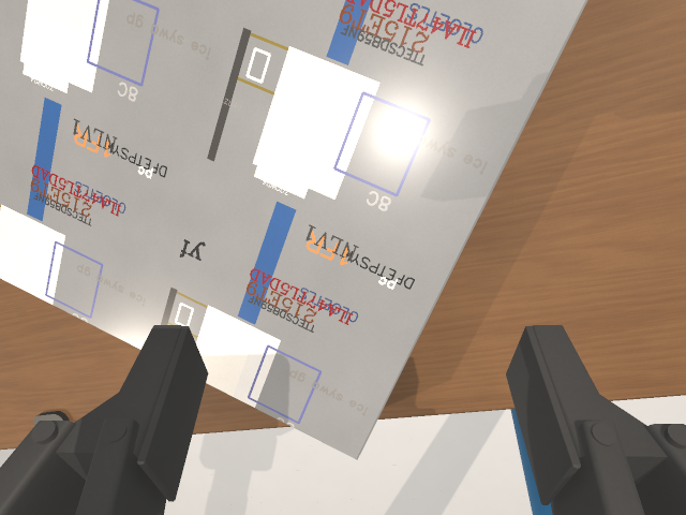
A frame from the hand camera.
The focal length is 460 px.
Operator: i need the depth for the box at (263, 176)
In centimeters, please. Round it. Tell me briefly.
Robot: Somewhere near 18 cm.
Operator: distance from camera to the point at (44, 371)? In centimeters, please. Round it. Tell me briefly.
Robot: 28 cm.
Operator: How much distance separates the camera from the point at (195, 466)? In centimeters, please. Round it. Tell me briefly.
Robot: Looks like 132 cm.
